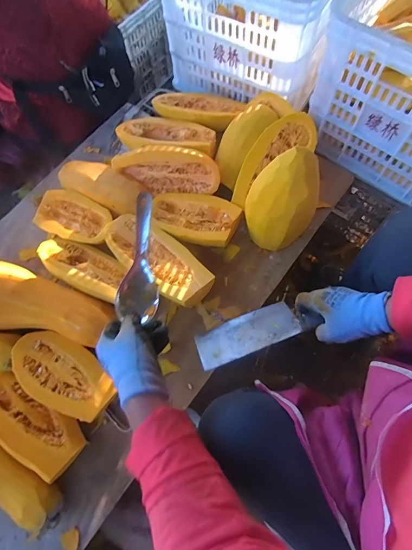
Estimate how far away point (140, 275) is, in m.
0.489
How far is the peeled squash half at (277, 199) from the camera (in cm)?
59.0
